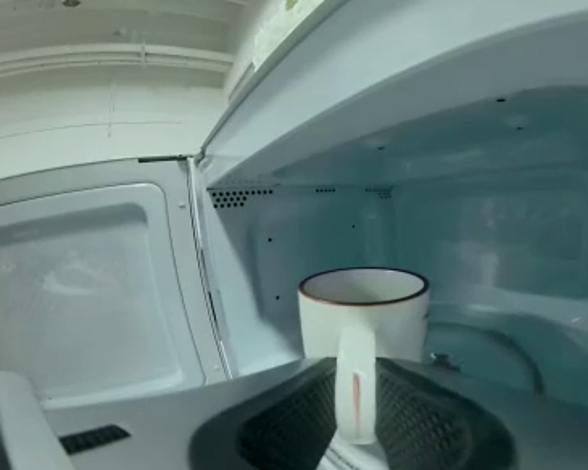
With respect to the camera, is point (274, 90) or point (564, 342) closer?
point (274, 90)

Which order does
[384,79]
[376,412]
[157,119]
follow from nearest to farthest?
[384,79] → [376,412] → [157,119]

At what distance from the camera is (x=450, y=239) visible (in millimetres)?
264

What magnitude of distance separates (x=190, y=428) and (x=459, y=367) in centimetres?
20.5

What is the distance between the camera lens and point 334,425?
0.095 m

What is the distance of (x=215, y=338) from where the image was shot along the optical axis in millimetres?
219

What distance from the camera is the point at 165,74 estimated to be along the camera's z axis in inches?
99.81

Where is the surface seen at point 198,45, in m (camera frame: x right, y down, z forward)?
(-1.189, -2.120, 2.414)

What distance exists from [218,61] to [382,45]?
10.611ft

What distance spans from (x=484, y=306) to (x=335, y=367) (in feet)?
0.811

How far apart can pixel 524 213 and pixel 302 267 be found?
0.255 m

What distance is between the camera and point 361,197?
0.316 metres

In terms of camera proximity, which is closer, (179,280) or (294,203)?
(179,280)

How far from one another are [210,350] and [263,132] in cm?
19.9

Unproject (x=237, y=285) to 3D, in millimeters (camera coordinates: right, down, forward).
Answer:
(-52, 46, 225)

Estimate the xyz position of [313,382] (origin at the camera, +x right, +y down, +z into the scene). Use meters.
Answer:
(0.005, 0.057, 0.087)

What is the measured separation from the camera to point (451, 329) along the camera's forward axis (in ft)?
0.714

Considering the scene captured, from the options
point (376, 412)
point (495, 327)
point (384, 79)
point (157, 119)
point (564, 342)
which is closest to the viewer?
point (384, 79)

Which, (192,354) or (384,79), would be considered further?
(192,354)

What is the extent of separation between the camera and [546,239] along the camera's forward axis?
0.162 metres

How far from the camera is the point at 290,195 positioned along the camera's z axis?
10.08 inches

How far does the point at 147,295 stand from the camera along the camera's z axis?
0.678 ft

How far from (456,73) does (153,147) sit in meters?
3.088
